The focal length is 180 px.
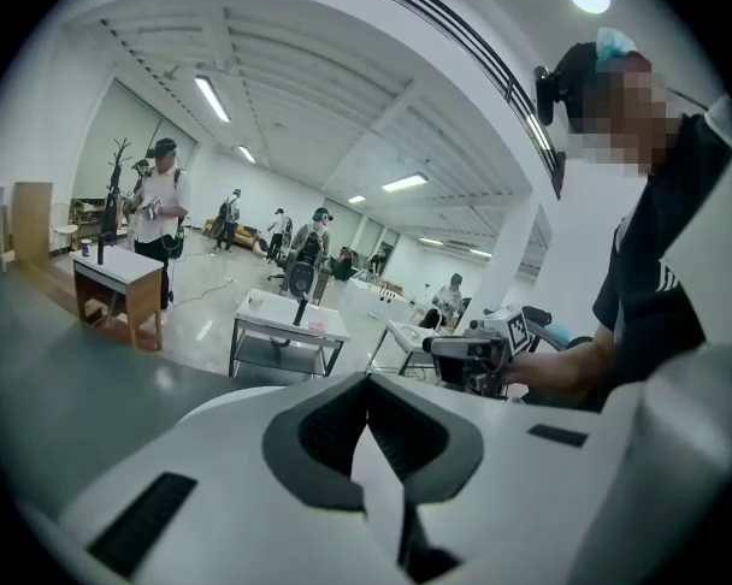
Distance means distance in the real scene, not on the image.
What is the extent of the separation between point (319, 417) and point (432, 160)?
9.743ft

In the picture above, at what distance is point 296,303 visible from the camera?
1.291 metres

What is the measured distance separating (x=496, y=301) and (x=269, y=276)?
12.709 feet

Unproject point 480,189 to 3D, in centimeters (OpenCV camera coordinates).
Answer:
(172.0, -153.3, 223.2)

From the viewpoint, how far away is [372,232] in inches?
189.19

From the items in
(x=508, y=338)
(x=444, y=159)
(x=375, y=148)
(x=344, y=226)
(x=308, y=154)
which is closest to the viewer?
(x=508, y=338)

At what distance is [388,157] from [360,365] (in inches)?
123.28

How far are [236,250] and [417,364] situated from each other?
5.037 metres

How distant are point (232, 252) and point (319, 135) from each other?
3.462m

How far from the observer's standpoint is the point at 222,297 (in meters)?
2.131

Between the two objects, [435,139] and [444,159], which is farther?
[444,159]

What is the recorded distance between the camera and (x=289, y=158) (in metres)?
3.692

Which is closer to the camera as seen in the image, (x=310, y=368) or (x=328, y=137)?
(x=310, y=368)

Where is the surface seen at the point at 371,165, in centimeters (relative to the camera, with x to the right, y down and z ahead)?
(10.4, -238.6, 299.1)

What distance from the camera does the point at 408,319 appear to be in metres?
4.647

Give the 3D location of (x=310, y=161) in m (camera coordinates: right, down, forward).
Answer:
(-1.316, -3.078, 3.621)

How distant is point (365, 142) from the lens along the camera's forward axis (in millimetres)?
2022

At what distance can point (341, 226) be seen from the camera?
16.694 ft

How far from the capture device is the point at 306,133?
2.408m

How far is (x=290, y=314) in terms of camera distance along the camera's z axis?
1.104 metres

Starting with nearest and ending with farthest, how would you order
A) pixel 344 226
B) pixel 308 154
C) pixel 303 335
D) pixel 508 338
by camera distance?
pixel 508 338
pixel 303 335
pixel 308 154
pixel 344 226

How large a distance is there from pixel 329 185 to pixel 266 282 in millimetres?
3256

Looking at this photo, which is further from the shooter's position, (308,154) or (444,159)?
(308,154)
